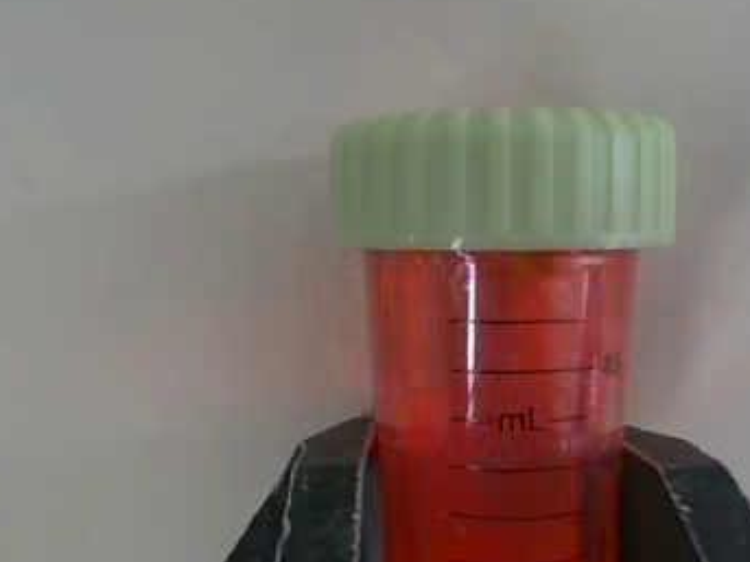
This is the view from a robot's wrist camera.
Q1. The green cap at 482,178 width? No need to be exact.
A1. 12 mm

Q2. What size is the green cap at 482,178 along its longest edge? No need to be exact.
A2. 33 mm

